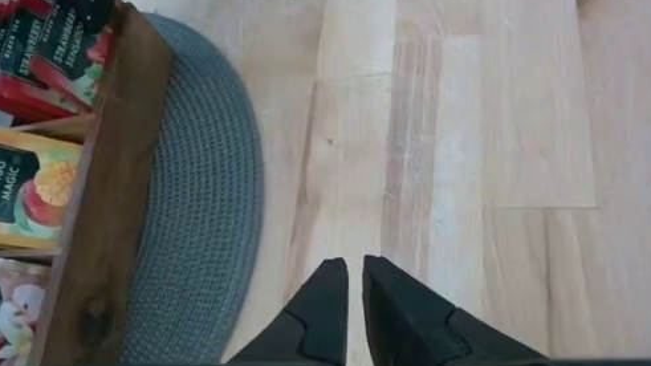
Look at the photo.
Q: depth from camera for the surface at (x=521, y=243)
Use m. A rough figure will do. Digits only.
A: 0.19
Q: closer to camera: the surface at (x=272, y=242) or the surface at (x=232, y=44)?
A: surface at (x=272, y=242)
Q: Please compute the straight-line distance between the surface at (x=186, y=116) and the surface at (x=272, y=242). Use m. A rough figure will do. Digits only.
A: 0.11
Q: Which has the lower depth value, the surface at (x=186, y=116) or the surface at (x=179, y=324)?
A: surface at (x=179, y=324)
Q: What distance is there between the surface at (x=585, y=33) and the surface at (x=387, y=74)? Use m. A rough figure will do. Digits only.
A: 0.10
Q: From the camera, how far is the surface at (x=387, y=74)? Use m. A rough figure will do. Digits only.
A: 0.24
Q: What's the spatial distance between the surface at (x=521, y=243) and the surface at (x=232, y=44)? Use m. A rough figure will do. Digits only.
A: 0.22
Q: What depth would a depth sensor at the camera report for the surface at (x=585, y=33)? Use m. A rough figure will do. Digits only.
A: 0.22
